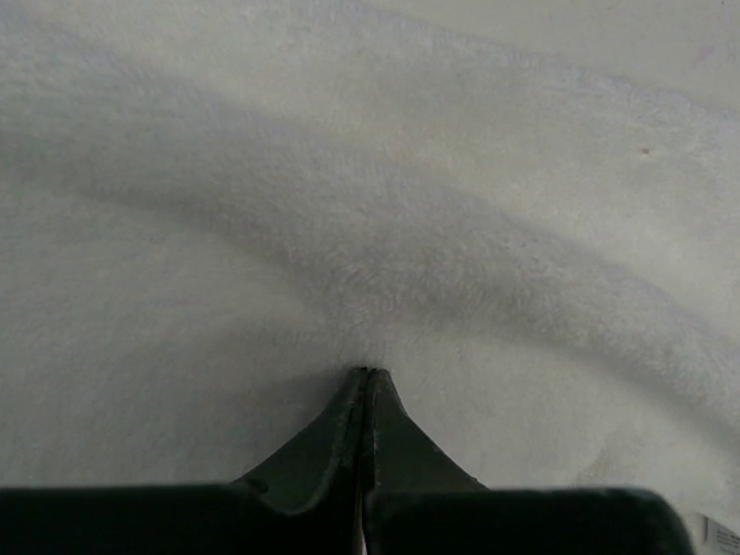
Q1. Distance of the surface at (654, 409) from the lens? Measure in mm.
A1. Around 203 mm.

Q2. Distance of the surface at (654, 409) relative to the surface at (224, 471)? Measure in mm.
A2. Around 168 mm.

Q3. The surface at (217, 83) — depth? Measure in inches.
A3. Around 5.0 in.

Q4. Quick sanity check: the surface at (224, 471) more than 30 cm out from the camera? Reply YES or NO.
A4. NO.

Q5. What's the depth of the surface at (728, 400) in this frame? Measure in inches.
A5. Around 8.3 in.

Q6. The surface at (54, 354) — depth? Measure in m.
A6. Around 0.122 m.

